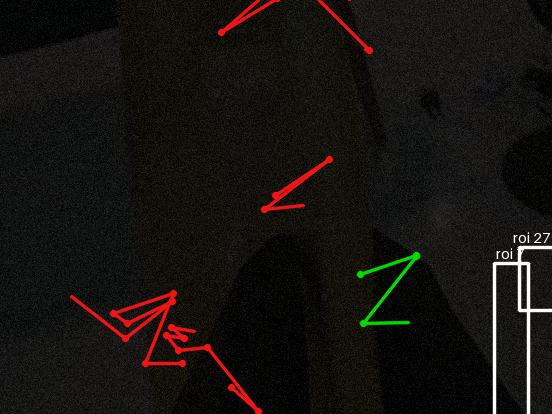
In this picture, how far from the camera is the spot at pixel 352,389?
7.3 cm

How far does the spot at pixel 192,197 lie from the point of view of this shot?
17.5 cm

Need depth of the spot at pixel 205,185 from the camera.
16.8 cm

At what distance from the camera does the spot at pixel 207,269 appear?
17.3 cm

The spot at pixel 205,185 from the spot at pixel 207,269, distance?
2.0 cm

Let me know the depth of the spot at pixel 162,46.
17.2 cm

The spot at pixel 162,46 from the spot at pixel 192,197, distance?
3.6 cm

